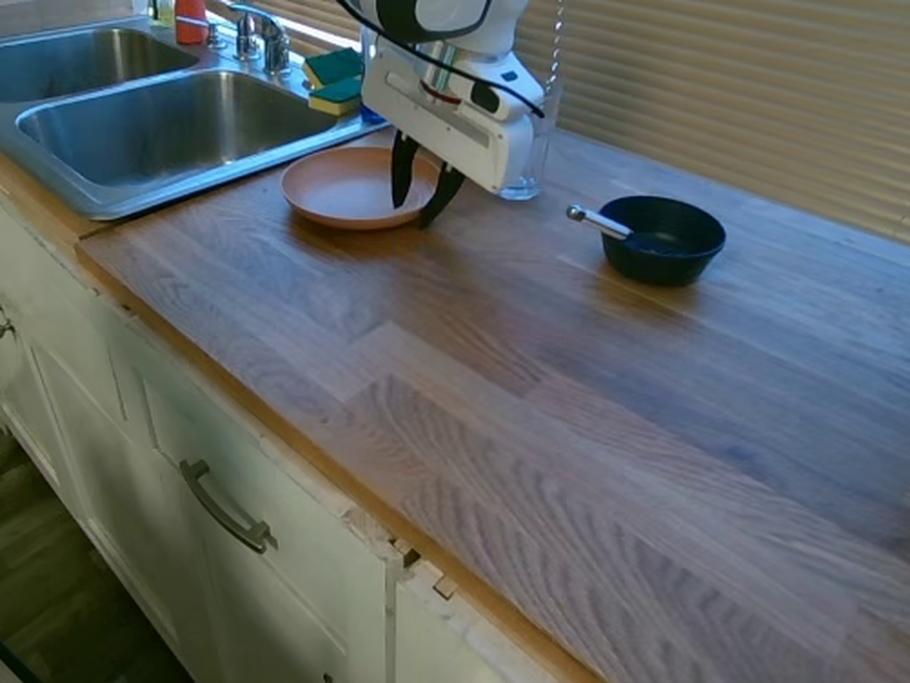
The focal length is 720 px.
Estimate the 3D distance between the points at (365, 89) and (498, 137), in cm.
17.8
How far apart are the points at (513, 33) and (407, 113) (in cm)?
14.0
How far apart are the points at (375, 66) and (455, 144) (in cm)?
12.4
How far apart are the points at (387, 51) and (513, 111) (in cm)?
16.4
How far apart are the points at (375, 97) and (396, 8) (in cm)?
21.0
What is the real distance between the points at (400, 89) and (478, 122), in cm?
10.3
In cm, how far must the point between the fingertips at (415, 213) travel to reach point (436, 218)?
3.5
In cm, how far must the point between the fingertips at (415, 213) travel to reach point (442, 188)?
6.8
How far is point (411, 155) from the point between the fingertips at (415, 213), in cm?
7.1
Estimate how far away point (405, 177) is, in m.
0.785
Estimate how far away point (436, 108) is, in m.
0.709
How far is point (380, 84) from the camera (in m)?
0.747
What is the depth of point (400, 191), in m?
0.795
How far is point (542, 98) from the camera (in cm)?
66.4
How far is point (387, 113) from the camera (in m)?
0.754
